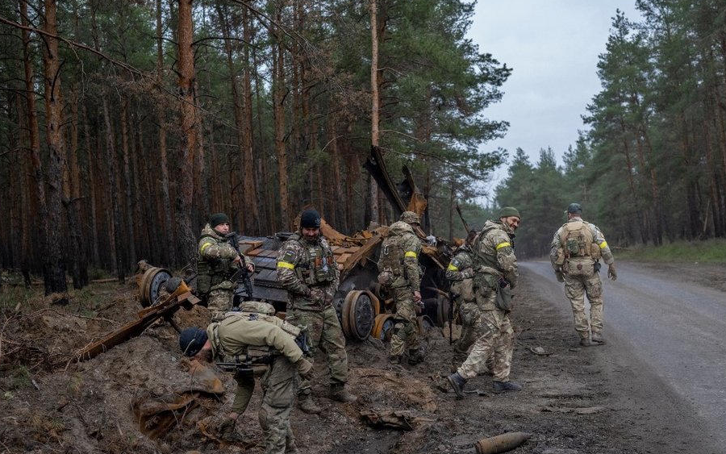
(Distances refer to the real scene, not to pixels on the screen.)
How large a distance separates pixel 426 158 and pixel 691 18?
45.9ft

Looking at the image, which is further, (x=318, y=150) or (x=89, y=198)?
(x=89, y=198)

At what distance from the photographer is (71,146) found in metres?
25.0

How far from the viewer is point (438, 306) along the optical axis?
12.6m

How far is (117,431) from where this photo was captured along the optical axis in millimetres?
5154

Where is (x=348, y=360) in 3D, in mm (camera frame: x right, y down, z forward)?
(-215, 2019, 9003)

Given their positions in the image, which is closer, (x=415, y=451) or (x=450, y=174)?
(x=415, y=451)

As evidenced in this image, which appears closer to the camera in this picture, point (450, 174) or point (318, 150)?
point (318, 150)

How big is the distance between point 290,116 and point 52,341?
29738 millimetres

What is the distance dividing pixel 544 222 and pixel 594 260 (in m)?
66.8

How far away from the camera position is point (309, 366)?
508cm

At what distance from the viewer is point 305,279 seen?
6991mm

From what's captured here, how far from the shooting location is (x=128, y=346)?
7.09 metres

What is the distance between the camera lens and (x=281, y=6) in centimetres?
1134

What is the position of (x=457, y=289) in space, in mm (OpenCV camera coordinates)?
(1445, 959, 9072)

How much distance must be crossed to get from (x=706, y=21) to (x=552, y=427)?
2701cm

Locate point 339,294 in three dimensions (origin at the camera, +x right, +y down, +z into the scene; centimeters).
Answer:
(-41, 117, 1024)

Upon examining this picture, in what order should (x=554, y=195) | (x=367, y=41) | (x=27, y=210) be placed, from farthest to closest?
1. (x=554, y=195)
2. (x=27, y=210)
3. (x=367, y=41)

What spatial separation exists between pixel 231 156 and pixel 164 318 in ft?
93.2

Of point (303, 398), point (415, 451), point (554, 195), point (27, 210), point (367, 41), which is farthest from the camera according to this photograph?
point (554, 195)

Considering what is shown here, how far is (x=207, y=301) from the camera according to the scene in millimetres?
8910

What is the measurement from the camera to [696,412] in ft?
18.7

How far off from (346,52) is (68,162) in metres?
15.9
